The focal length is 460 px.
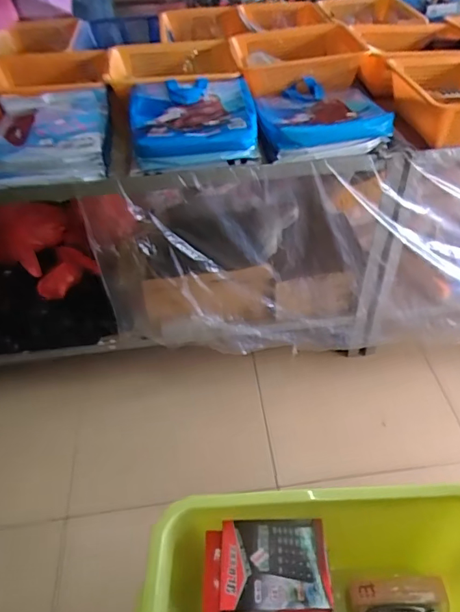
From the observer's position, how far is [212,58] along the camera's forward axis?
155.8cm

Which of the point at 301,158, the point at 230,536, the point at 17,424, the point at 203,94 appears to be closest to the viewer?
the point at 230,536

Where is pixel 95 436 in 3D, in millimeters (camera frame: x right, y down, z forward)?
(-428, 417, 1464)

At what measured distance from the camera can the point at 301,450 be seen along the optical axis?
1408mm

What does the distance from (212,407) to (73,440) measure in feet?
1.462

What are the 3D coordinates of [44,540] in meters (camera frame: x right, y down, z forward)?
(-0.520, 0.660, 1.275)

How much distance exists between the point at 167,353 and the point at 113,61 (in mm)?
915

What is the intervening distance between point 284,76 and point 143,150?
53.8 cm

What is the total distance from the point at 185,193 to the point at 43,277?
576 mm

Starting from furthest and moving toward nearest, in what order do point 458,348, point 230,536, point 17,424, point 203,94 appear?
point 458,348, point 17,424, point 203,94, point 230,536

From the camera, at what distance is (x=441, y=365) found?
161.3 cm

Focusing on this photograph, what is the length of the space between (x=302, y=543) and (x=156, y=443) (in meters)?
0.905

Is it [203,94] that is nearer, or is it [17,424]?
[203,94]

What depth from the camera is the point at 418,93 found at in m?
1.200

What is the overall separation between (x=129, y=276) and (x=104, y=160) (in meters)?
0.365

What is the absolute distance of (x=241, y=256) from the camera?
1.334 m

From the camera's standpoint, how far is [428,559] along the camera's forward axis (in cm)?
76.3

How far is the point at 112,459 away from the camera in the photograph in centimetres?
144.9

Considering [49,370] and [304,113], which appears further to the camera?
[49,370]

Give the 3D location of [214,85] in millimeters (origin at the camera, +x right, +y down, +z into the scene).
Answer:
(-39, -575, 1243)

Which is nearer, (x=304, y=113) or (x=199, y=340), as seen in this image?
(x=304, y=113)

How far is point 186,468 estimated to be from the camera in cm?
145.7

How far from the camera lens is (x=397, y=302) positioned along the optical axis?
1471mm
